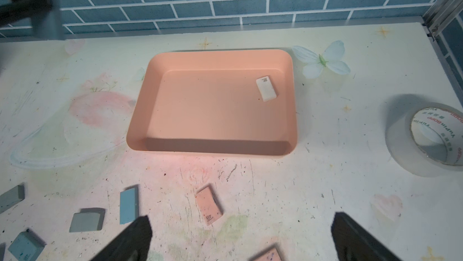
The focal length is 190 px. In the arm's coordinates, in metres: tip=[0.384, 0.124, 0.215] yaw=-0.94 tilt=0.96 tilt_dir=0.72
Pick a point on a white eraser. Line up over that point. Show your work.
White eraser: pixel (266, 89)
Going straight down, the gripper lands at: (252, 222)
Gap right in the image ≈ 0.034 m
Gap up in the image ≈ 0.212 m
Image right, in the arm's axes = (cos(yaw), sin(yaw)) = (cos(-0.94), sin(-0.94)) = (0.590, -0.808)
Image up, in the arm's axes = (-sin(yaw), cos(yaw)) = (0.808, 0.590)
Move = gap right * image right + gap up * image up = 0.034 * (0.590, -0.808) + 0.212 * (0.808, 0.590) = (0.191, 0.098) m
New position = tip + move = (0.384, 0.124) + (0.191, 0.098) = (0.575, 0.222) m
Length of the move = sqrt(0.191^2 + 0.098^2) = 0.215 m
Lined up before the move (within 0.02 m)? 0.215 >= 0.02, so no
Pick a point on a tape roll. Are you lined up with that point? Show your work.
Tape roll: pixel (436, 140)
Going straight down, the gripper lands at: (252, 222)
Gap right in the image ≈ 0.291 m
Gap up in the image ≈ 0.108 m
Image right, in the arm's axes = (cos(yaw), sin(yaw)) = (cos(-0.94), sin(-0.94)) = (0.590, -0.808)
Image up, in the arm's axes = (-sin(yaw), cos(yaw)) = (0.808, 0.590)
Move = gap right * image right + gap up * image up = 0.291 * (0.590, -0.808) + 0.108 * (0.808, 0.590) = (0.259, -0.171) m
New position = tip + move = (0.384, 0.124) + (0.259, -0.171) = (0.643, -0.047) m
Length of the move = sqrt(0.259^2 + (-0.171)^2) = 0.310 m
Lined up (within 0.02 m)? 0.310 >= 0.02, so no
